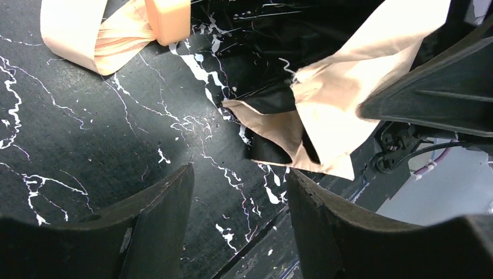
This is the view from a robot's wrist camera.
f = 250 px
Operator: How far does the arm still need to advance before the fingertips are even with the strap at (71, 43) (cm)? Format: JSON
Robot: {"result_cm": 6.6}
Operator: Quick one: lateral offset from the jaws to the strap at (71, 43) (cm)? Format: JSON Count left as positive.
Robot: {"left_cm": 10.6}
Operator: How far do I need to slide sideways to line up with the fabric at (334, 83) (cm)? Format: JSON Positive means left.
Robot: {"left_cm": -6.7}
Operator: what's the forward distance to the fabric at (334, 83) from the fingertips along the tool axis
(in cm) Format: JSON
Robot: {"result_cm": 6.2}
